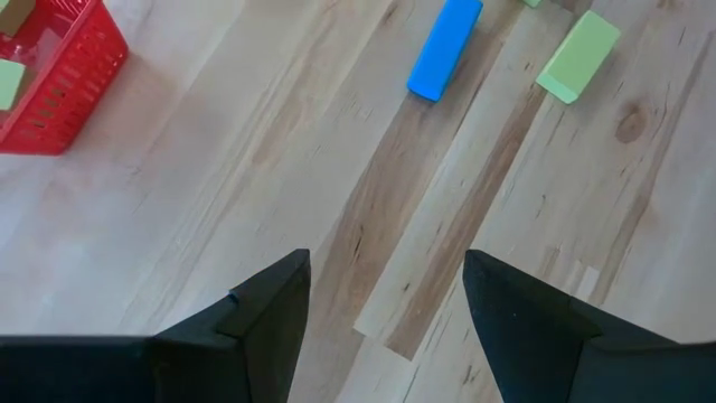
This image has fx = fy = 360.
Hey, could you tell me where the blue bar sits relative to the gripper camera? Give me x, y, z in cm, with the axes defined as x right, y down, z forward. Answer: (5.9, -10.8, 24.9)
